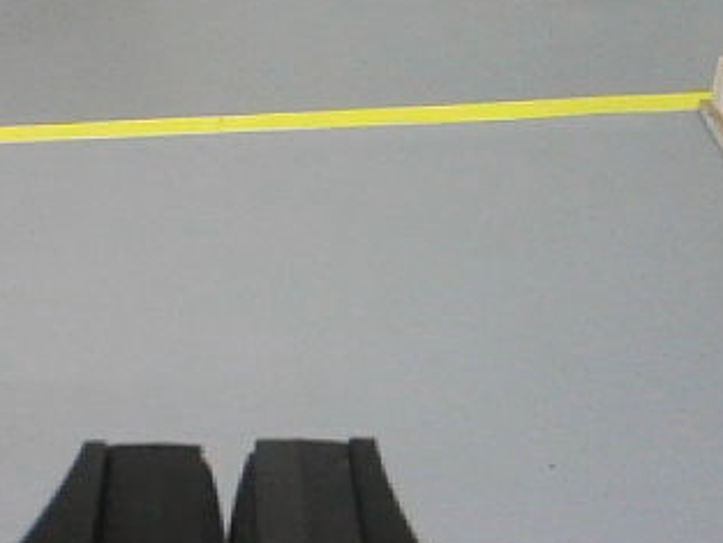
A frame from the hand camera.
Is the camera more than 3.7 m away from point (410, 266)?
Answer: Nope
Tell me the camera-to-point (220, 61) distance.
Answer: 2.01 m
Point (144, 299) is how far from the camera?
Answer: 1.49 m
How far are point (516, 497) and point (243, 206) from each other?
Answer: 0.63 m
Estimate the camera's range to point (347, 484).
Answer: 0.13 m
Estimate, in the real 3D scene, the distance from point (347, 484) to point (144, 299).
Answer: 1.39 m
